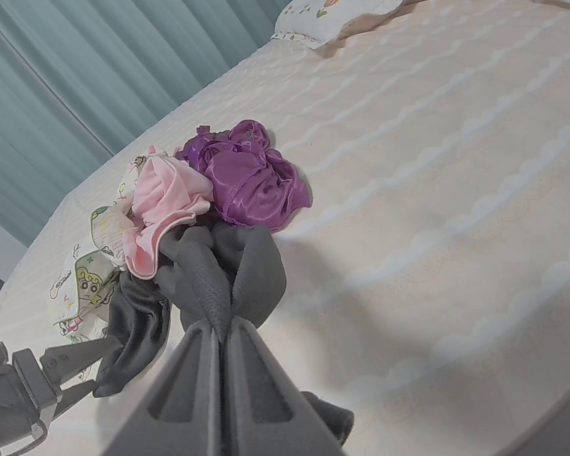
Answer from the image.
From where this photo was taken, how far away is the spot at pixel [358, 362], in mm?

172 millimetres

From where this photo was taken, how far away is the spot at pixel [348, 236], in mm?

238 millimetres

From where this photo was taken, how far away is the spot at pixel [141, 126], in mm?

1410 millimetres

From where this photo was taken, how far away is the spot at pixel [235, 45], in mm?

1244 millimetres

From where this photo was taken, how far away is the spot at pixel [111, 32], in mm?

973 millimetres

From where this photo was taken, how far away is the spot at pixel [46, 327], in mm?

370 millimetres

